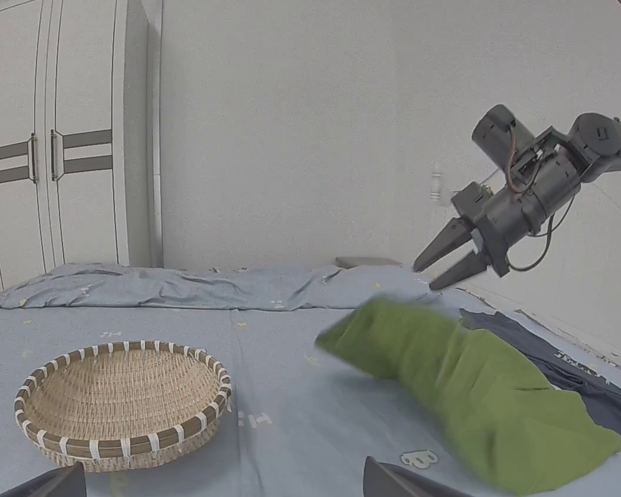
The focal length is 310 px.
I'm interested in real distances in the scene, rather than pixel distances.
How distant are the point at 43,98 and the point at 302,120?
1451 millimetres

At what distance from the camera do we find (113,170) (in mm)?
1185

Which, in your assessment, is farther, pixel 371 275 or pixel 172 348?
pixel 371 275

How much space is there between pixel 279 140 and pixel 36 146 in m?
1.354

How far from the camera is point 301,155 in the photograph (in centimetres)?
196.8

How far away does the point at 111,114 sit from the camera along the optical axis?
1.154 m

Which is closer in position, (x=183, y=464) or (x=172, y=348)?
(x=183, y=464)

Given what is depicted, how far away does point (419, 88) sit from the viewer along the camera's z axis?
1.819 metres

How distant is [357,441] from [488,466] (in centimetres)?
16.8

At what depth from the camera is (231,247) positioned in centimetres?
189.4

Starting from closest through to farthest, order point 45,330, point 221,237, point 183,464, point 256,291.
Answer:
point 183,464 → point 45,330 → point 256,291 → point 221,237

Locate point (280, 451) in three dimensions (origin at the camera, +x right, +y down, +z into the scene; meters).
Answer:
(-0.025, 0.244, 0.321)

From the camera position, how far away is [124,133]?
1199mm

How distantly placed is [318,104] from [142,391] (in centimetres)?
198.3

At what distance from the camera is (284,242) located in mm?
1990

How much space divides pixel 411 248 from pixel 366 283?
940mm

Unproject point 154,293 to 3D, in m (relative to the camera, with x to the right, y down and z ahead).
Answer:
(-0.461, 0.122, 0.821)

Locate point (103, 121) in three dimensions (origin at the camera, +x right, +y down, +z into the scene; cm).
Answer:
(-86.9, -62.1, 114.6)

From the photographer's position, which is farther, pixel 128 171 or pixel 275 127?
pixel 275 127

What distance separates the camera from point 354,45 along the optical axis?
1995 mm

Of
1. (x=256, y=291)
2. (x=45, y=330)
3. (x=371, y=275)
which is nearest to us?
(x=45, y=330)

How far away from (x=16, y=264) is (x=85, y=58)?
3.470 ft

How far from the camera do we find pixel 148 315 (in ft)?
2.394
